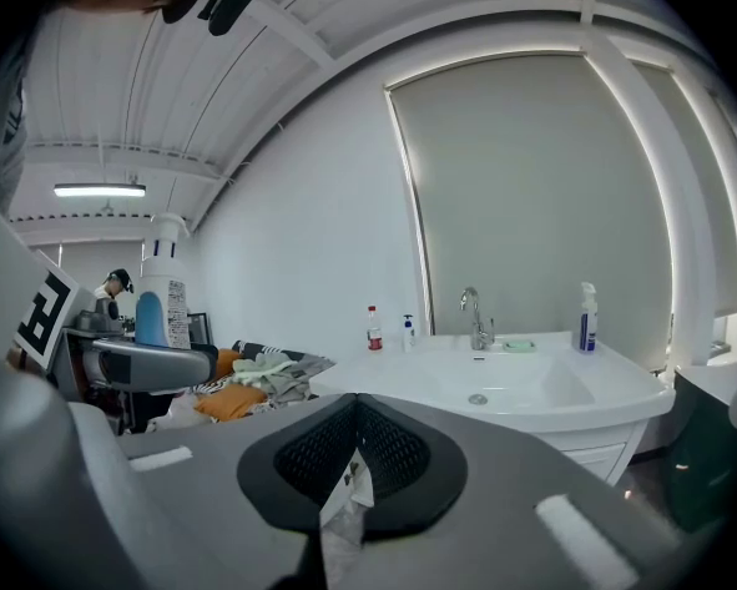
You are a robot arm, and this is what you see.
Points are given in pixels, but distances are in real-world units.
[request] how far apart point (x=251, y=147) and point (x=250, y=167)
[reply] approx. 26.0 centimeters
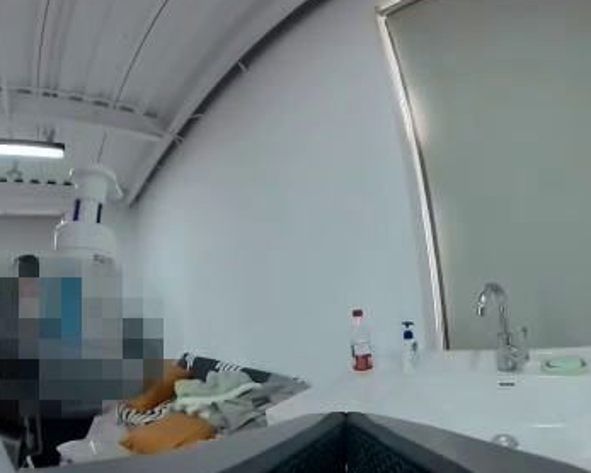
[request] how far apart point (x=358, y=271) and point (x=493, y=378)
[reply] approx. 61.1 centimeters
